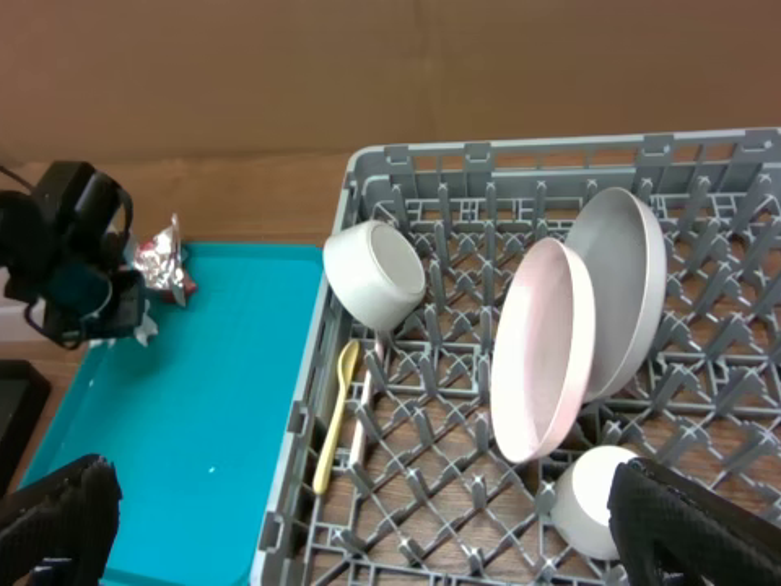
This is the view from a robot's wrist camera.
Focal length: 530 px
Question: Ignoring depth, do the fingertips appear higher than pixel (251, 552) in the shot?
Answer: yes

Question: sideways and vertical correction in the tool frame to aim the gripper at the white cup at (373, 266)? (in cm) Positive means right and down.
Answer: 0.7, 11.6

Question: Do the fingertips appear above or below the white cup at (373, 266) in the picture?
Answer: below

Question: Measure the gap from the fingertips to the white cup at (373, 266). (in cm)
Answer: 41.0

